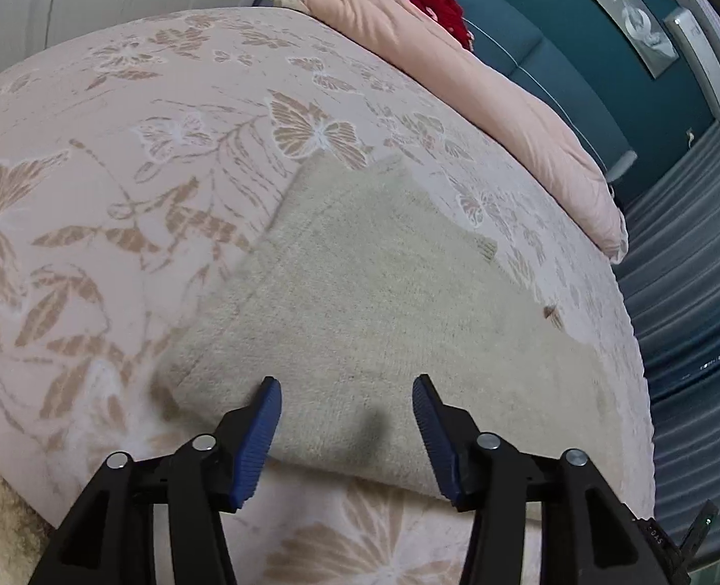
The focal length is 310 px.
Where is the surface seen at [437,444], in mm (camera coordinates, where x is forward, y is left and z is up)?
(88, -25, -47)

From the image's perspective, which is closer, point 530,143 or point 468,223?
point 468,223

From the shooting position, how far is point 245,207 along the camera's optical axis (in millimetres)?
196

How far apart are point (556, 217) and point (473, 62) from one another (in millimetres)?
581

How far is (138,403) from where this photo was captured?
4.26 inches

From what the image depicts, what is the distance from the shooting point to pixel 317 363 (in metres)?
0.140

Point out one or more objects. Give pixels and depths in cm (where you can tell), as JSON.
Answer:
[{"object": "pink bedspread", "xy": [153, 183], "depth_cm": 16.2}, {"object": "red cloth", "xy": [441, 0]}, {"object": "small brown tag", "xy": [549, 316]}]

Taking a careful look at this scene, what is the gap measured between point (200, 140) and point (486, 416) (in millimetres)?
288

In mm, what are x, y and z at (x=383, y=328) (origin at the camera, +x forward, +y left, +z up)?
(173, -13, -20)

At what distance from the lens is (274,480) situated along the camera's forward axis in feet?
0.415

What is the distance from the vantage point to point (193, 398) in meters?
0.107

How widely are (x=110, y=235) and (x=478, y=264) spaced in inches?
11.73

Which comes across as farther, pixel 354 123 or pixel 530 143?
pixel 530 143

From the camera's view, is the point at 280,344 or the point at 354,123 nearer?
the point at 280,344

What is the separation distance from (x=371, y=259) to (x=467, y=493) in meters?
0.152

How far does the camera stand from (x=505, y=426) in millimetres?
182

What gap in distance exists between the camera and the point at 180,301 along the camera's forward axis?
5.59 inches

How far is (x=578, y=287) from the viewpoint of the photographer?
0.609 meters
